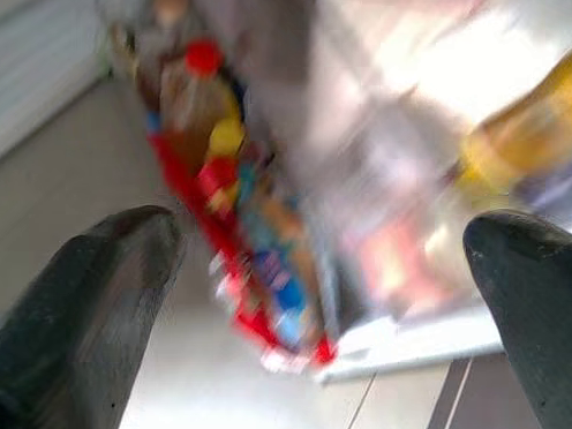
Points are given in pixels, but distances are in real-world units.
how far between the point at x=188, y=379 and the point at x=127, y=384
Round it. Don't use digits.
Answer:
twenty-six inches
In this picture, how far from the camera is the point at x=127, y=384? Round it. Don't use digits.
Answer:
three inches
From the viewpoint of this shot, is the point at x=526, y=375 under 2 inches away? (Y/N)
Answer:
N
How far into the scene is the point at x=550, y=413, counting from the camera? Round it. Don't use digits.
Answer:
three inches
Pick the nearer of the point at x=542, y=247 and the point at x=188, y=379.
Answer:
the point at x=542, y=247
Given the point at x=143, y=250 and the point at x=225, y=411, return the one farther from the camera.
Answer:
the point at x=225, y=411
